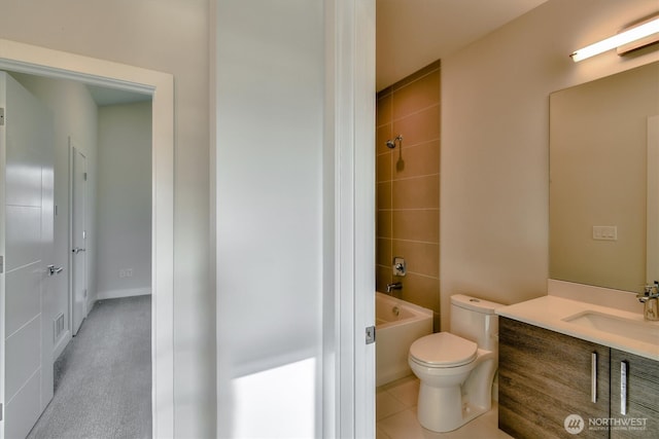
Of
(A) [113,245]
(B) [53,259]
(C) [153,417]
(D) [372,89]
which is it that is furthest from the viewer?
(A) [113,245]

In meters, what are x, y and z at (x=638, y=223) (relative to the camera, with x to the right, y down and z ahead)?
(1.58, 0.02, 1.48)

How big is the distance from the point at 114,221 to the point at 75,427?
356 centimetres

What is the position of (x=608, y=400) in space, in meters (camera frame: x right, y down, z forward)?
(1.21, 0.79, 1.25)

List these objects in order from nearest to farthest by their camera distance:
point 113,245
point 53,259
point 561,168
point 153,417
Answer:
point 153,417 → point 561,168 → point 53,259 → point 113,245

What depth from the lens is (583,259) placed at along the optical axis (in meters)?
1.67

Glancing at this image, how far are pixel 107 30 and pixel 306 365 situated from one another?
5.55 ft

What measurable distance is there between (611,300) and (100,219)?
5.86 m

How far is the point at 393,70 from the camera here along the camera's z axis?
2.69m

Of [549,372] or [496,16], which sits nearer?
[549,372]

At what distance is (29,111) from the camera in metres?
1.78

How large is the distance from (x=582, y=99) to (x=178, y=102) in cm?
224

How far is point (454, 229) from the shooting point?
2.38 meters

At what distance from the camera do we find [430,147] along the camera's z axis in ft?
8.45

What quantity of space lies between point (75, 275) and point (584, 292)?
465 cm

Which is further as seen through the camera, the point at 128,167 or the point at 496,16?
the point at 128,167

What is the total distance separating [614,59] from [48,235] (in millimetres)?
3716

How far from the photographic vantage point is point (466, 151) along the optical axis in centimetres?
228

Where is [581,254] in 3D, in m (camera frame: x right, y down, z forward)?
(1.46, 0.20, 1.68)

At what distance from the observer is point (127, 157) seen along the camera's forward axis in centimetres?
464

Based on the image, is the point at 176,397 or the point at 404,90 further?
the point at 404,90

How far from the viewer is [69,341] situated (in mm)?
2965

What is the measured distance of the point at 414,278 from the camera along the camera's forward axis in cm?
274
